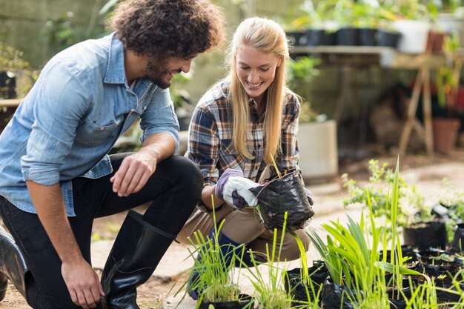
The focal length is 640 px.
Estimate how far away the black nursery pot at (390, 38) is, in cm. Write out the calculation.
Endpoints: (376, 36), (399, 40)
Physical size ≈ 20.5 cm
Apparent size = sqrt((399 - 376)^2 + (40 - 36)^2) = 23 px
Depth = focal length * physical size / apparent size = 640 * 20.5 / 23 = 570.4 cm
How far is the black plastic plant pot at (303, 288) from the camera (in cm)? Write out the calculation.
Endpoints: (284, 279), (330, 279)
Physical size ≈ 14.6 cm
Apparent size = 330 - 284 = 46 px
Depth = focal length * physical size / apparent size = 640 * 14.6 / 46 = 203.1 cm
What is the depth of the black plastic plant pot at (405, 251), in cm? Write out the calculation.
Endpoints: (379, 252), (419, 254)
Physical size ≈ 15.4 cm
Apparent size = sqrt((419 - 379)^2 + (254 - 252)^2) = 40 px
Depth = focal length * physical size / apparent size = 640 * 15.4 / 40 = 246.4 cm
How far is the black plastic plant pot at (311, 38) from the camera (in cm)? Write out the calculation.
Endpoints: (300, 38), (324, 38)
Physical size ≈ 21.3 cm
Apparent size = 324 - 300 = 24 px
Depth = focal length * physical size / apparent size = 640 * 21.3 / 24 = 568.0 cm
